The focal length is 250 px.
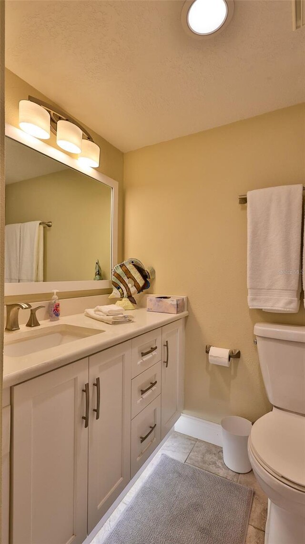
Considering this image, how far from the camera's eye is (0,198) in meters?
0.41

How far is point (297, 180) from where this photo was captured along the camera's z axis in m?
1.46

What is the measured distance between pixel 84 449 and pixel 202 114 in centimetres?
188

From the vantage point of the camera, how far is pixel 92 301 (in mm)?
1737

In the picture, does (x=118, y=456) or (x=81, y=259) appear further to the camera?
(x=81, y=259)

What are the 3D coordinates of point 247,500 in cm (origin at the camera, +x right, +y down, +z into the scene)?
(48, 116, 126)

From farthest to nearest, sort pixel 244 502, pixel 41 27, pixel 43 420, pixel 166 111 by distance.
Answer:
pixel 166 111
pixel 244 502
pixel 41 27
pixel 43 420

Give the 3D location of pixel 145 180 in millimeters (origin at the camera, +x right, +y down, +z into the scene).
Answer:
(-59, -735, 1983)

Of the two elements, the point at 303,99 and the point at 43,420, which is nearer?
the point at 43,420

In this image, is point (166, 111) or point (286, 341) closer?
point (286, 341)

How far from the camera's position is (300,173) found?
1.46 meters

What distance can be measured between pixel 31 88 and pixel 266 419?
2.11m

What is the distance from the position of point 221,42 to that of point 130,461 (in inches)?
76.7

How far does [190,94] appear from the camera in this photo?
1.40 meters

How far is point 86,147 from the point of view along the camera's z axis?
157 centimetres

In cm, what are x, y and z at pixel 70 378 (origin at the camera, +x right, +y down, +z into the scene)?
(-29, 38, 87)

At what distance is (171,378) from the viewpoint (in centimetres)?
161

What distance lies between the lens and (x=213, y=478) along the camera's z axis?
139cm

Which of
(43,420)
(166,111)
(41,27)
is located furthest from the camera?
(166,111)

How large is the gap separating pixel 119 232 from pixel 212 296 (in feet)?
3.01

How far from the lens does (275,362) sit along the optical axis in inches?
52.9

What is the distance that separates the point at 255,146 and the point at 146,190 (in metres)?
0.82

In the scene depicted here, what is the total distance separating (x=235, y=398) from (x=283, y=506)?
29.7 inches
